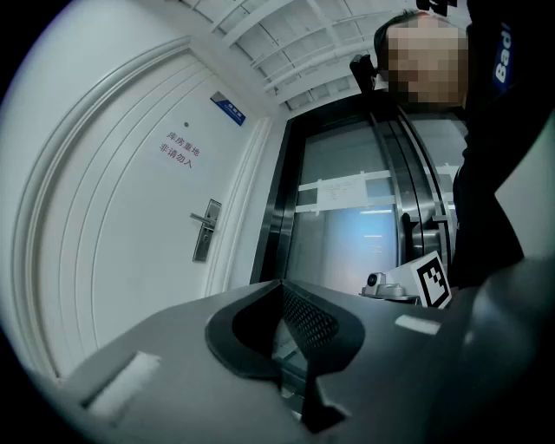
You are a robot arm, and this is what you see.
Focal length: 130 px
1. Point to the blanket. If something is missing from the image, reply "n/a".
n/a
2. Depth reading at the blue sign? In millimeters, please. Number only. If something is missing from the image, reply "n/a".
720
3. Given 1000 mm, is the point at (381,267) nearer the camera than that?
yes
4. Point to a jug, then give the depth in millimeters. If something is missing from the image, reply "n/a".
n/a
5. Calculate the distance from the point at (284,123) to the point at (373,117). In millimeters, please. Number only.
938
